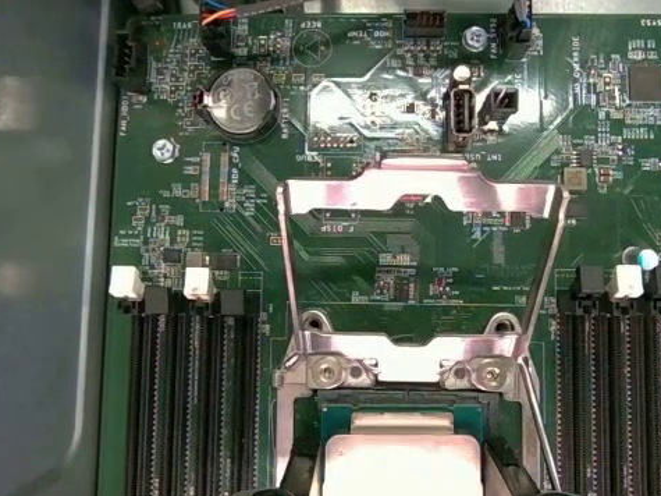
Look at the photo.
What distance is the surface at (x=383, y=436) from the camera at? 146 millimetres.
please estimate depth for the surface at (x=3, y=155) About 128 millimetres.
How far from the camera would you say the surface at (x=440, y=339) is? Roughly 155 millimetres.
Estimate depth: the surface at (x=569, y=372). About 154 millimetres from the camera.
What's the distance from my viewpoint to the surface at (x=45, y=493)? Approximately 147 millimetres.
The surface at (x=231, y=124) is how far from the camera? Looks like 164 millimetres.
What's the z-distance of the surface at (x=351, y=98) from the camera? 167 millimetres, roughly.
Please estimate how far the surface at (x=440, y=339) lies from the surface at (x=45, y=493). Just about 111 millimetres.
